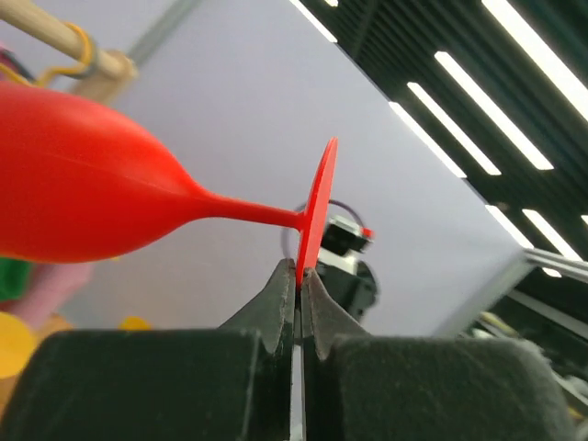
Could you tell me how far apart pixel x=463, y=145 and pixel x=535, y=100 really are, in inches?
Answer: Approx. 43.6 in.
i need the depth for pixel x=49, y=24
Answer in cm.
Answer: Approx. 35.7 cm.
